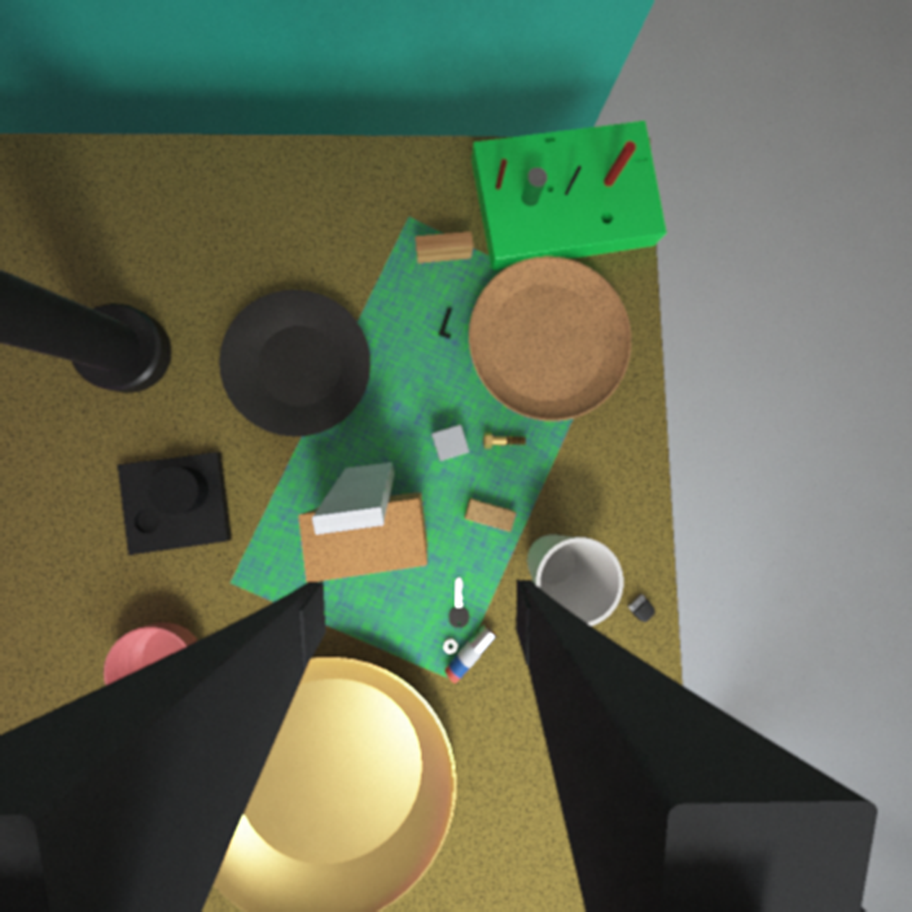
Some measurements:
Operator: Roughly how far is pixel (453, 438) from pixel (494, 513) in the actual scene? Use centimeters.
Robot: 9.3 centimeters
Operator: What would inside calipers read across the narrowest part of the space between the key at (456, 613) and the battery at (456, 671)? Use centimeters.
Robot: 1.3 centimeters
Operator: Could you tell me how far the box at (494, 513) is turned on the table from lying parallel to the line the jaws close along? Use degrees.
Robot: 17°
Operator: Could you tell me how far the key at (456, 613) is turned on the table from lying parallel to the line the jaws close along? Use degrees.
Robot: 81°
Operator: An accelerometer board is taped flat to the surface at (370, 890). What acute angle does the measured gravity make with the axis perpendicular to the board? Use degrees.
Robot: 37°
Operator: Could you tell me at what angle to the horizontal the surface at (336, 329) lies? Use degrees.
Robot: 21°
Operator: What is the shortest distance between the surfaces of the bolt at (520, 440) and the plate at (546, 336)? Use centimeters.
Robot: 2.2 centimeters
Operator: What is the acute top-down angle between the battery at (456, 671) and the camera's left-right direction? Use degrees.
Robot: 47°
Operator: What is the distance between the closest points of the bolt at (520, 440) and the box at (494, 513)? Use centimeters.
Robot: 5.8 centimeters
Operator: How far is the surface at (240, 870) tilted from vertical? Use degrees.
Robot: 54°
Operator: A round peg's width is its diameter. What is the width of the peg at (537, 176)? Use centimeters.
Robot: 2.0 centimeters
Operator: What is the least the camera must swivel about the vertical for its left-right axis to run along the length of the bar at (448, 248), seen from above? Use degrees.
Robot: 7°
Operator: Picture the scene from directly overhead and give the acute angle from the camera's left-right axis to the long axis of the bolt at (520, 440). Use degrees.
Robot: 0°
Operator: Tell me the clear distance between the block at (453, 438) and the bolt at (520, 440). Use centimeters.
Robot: 1.9 centimeters
